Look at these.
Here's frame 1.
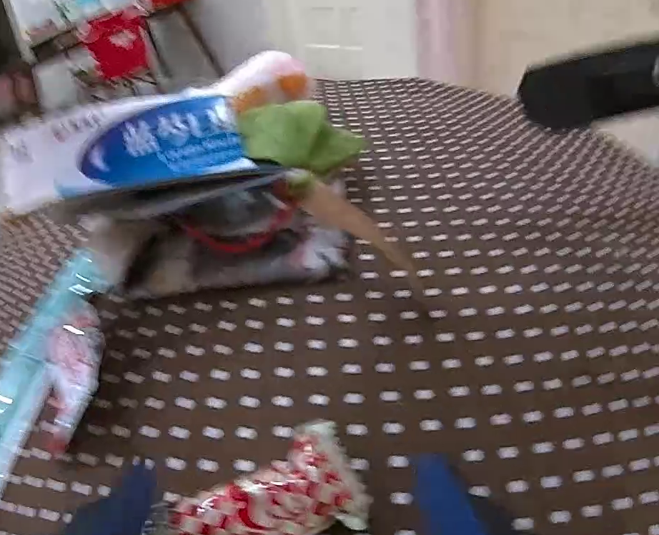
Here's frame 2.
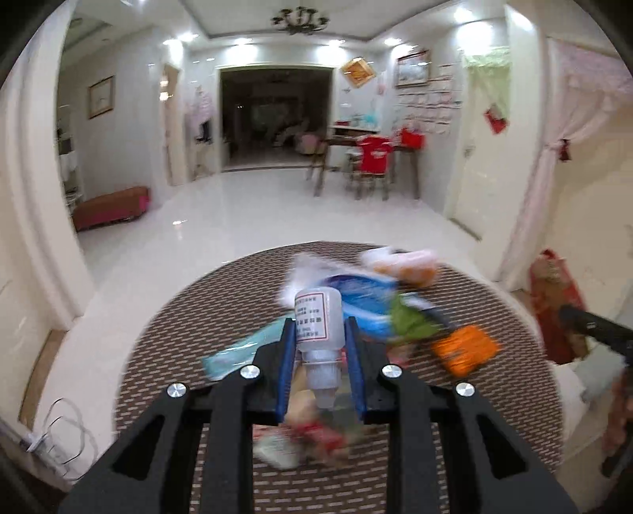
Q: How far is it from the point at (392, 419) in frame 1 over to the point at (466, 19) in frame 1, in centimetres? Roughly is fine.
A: 191
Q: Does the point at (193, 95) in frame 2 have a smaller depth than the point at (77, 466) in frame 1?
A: no
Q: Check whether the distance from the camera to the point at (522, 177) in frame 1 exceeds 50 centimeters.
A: no
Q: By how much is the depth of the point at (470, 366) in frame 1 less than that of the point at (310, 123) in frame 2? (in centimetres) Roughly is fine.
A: 454
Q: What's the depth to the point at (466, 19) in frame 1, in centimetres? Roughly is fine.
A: 158
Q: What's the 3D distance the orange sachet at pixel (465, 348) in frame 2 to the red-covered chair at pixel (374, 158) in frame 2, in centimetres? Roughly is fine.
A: 278
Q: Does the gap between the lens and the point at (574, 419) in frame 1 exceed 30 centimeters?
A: no
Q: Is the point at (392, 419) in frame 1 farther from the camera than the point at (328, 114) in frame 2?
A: no
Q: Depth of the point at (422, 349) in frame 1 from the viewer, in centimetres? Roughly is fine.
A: 15
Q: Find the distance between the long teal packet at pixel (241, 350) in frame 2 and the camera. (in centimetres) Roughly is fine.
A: 25
